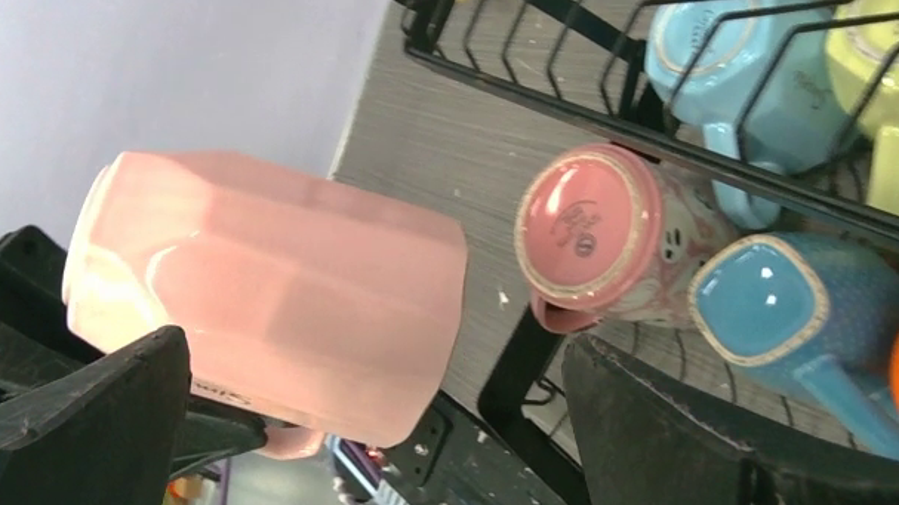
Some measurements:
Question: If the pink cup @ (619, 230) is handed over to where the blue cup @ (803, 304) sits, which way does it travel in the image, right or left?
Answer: right

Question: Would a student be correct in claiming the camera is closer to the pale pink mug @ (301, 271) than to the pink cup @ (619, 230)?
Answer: yes

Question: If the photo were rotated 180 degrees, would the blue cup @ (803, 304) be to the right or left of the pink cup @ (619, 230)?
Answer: left

